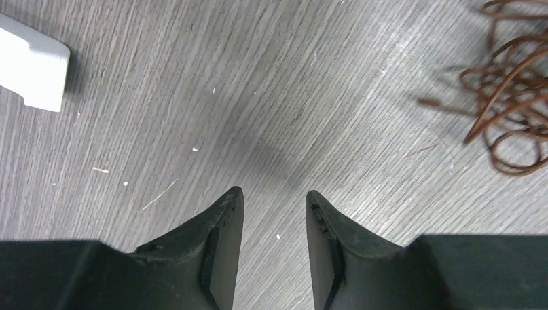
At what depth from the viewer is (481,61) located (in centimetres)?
12.8

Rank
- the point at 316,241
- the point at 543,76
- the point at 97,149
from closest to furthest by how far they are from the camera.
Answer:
the point at 316,241 → the point at 543,76 → the point at 97,149

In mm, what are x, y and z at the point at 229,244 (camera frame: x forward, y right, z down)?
(104, -16, 32)

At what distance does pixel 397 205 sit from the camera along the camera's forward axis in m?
0.161

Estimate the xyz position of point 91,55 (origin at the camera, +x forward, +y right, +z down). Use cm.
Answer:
(15.9, -9.9, -5.4)

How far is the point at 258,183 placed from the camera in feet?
0.559

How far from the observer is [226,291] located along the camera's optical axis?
0.332 ft

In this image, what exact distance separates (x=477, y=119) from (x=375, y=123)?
1.83 inches

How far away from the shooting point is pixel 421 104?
13.9cm

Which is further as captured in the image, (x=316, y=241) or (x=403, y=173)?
(x=403, y=173)

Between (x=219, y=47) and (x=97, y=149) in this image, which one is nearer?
(x=219, y=47)

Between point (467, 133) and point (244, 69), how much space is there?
0.375 feet

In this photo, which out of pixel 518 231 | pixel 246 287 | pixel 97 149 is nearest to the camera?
pixel 518 231

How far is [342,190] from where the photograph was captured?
16.3cm

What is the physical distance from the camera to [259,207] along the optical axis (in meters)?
0.176

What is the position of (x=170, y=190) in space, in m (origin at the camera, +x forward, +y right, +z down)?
(0.183, -0.065, 0.022)

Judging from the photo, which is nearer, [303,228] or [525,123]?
[525,123]

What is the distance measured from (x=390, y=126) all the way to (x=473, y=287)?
124 millimetres

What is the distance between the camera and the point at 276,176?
0.167 metres

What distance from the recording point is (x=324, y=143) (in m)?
0.155

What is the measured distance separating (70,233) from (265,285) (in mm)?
146

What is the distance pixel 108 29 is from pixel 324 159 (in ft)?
0.431

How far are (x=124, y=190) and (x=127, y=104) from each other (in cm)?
5.7
